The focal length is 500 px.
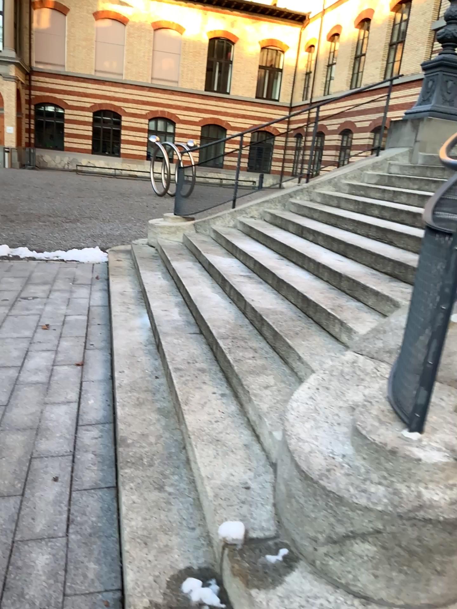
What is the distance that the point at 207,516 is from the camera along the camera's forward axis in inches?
78.5

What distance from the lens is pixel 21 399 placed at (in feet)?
10.4

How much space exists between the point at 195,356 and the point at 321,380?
1.20 meters

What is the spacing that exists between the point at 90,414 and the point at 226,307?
138 cm

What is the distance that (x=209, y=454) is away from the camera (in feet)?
7.38

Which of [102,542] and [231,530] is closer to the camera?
[231,530]

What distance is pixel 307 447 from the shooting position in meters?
1.77

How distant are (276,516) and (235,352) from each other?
4.25ft

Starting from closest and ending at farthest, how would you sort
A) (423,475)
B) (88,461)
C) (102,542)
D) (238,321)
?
(423,475)
(102,542)
(88,461)
(238,321)

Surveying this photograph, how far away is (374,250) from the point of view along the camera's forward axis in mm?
3889

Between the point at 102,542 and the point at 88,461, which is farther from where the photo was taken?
the point at 88,461

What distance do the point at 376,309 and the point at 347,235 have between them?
1.59m

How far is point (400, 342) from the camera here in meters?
1.86

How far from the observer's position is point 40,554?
6.49 feet

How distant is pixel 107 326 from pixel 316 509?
3278 mm

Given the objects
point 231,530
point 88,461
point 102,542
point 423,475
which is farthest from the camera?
point 88,461

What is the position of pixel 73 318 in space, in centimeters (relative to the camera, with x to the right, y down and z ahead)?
(-142, 19, 461)

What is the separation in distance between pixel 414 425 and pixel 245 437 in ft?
2.93

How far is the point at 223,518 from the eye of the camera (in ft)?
6.34

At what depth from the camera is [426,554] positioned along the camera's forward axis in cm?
148

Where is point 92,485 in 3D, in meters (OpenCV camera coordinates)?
(-0.65, 0.90, 2.39)

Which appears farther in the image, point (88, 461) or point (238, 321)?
point (238, 321)

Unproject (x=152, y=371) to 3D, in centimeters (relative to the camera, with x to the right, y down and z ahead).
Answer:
(-51, 49, 335)
